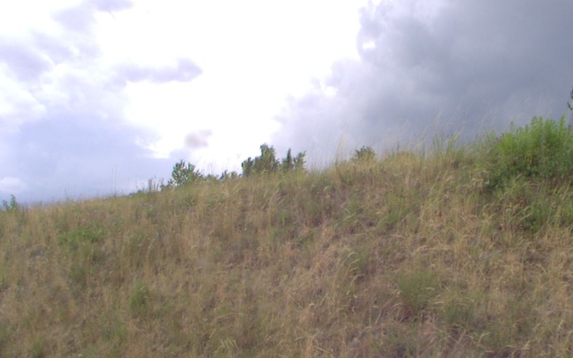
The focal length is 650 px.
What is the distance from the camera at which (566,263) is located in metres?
7.07

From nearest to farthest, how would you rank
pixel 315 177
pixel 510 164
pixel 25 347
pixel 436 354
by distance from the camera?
pixel 436 354 < pixel 510 164 < pixel 25 347 < pixel 315 177

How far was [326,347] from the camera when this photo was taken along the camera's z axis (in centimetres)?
740

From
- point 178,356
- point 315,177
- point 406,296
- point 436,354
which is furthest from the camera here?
point 315,177

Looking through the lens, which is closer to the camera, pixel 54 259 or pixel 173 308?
pixel 173 308

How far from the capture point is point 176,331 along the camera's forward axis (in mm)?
8901

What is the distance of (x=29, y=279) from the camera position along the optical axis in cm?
1325

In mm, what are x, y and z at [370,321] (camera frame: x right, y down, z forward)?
(1002, 1614, 7533)

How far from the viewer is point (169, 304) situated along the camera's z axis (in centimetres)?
968

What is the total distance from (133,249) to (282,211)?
295 cm

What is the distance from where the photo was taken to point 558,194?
8.48m

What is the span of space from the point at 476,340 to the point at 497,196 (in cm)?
303

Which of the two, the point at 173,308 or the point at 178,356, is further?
the point at 173,308

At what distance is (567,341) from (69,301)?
8.16 meters

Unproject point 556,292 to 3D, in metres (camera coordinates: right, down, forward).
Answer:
(2.94, 1.16, 6.72)

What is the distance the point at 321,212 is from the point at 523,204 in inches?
131

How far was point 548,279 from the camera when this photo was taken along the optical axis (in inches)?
273

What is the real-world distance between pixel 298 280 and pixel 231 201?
357 cm

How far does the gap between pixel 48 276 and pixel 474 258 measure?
8611 mm

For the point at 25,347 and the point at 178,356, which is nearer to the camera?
the point at 178,356

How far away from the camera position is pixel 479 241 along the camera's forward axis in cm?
820

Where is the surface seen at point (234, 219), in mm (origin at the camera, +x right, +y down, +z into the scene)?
(-883, 692, 11473)

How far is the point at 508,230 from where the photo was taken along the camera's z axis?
26.5 feet
